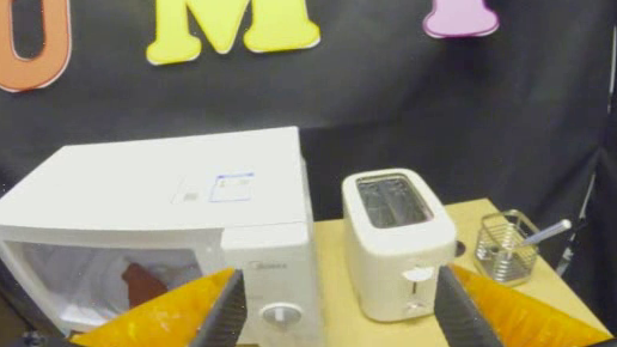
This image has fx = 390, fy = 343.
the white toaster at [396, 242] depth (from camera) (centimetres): 44
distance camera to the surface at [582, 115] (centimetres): 81
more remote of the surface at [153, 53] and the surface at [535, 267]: surface at [153, 53]
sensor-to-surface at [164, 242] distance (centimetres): 35
